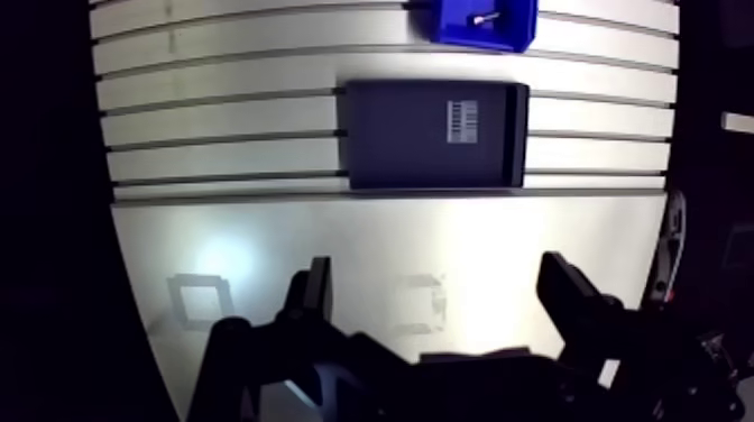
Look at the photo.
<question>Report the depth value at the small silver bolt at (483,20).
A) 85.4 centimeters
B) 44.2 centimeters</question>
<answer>B)</answer>
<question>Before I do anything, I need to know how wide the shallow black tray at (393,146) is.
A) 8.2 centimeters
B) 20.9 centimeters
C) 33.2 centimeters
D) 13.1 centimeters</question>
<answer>D)</answer>
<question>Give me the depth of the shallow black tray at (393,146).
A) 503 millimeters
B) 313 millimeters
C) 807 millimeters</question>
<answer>A)</answer>
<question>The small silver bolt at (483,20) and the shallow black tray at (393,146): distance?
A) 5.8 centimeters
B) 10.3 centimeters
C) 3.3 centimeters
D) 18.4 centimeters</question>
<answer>D)</answer>
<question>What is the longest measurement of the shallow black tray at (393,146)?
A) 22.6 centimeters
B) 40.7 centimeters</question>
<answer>A)</answer>
